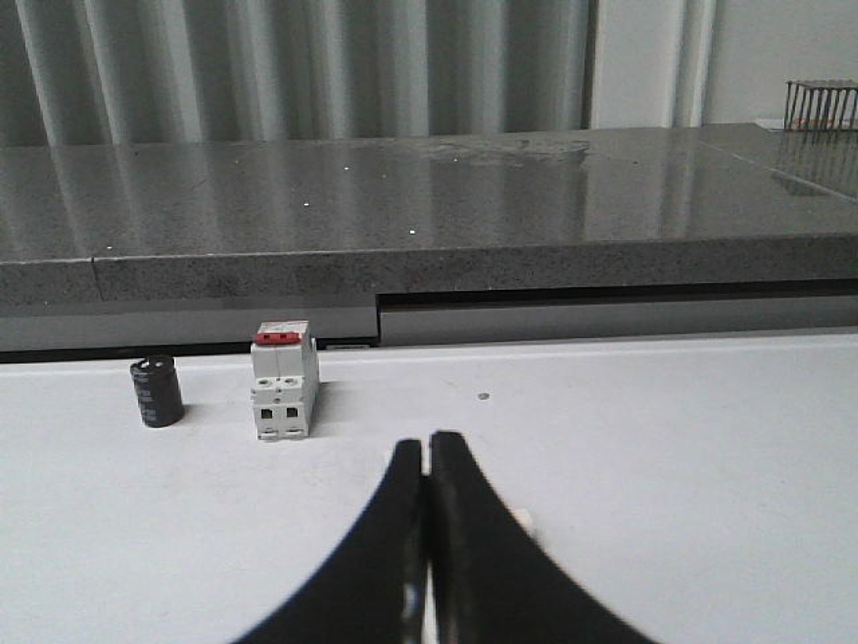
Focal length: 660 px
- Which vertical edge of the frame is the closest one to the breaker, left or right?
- left
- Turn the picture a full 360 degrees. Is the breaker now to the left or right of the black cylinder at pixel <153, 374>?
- right
